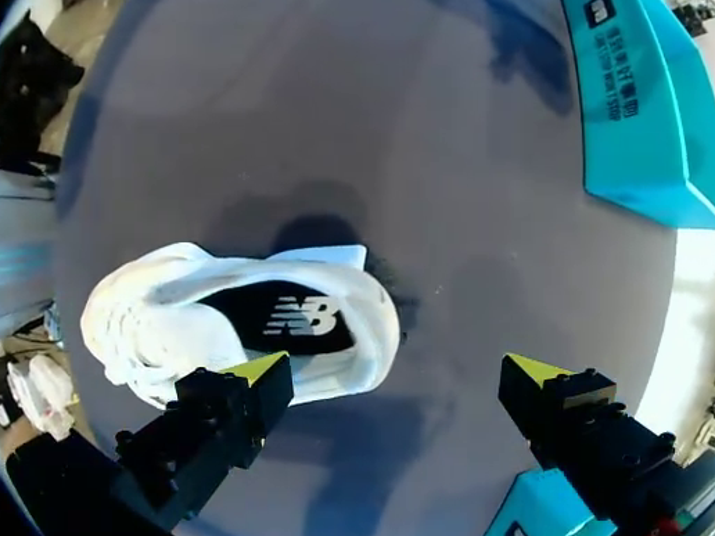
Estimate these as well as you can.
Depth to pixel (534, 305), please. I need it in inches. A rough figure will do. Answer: Roughly 10 inches.
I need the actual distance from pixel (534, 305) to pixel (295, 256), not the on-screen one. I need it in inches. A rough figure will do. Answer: Roughly 10 inches.
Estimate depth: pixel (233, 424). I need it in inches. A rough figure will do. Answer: Roughly 3 inches.
